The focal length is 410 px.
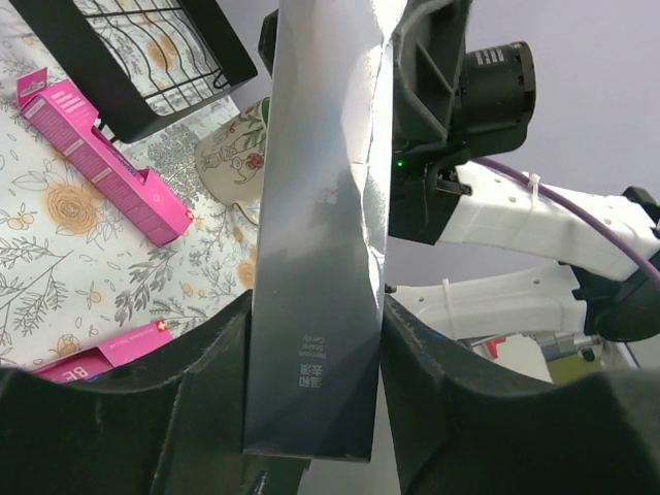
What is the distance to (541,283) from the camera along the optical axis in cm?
41.3

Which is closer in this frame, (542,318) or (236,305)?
(236,305)

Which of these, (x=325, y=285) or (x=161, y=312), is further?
(x=161, y=312)

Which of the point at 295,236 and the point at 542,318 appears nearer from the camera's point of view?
the point at 295,236

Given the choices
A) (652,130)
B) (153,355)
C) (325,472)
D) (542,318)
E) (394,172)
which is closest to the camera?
(153,355)

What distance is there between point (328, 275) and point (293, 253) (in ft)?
0.039

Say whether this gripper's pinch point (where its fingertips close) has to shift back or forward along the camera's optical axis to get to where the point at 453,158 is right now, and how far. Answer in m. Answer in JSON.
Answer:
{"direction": "forward", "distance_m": 0.148}

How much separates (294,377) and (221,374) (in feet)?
0.091

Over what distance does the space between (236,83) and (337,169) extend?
0.544 metres

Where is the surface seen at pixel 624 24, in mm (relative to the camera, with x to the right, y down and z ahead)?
(378, -283, 500)

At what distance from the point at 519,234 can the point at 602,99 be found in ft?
1.151

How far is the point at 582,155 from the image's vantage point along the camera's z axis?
58.2cm

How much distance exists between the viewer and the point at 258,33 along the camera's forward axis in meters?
0.613

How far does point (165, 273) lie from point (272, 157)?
31.2 cm

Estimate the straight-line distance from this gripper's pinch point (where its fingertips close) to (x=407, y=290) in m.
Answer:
0.338

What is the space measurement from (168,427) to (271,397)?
0.054 metres

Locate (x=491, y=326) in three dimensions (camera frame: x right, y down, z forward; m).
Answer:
(0.179, 0.079, 0.426)

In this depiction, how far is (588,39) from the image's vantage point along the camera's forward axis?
0.517 metres

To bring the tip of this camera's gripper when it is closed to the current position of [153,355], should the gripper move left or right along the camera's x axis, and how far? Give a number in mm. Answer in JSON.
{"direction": "left", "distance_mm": 35}

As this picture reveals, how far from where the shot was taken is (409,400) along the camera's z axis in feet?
0.300

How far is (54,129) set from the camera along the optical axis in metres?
0.327

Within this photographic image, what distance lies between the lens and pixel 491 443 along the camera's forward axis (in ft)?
0.176

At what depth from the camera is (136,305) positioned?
353 millimetres

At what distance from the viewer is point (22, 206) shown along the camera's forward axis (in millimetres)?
298

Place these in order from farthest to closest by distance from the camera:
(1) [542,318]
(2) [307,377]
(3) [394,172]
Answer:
(1) [542,318], (3) [394,172], (2) [307,377]

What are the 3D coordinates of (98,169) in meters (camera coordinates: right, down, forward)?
(-0.193, -0.070, 0.346)

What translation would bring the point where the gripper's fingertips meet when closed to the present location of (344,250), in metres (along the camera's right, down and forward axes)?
(0.008, -0.018, -0.032)
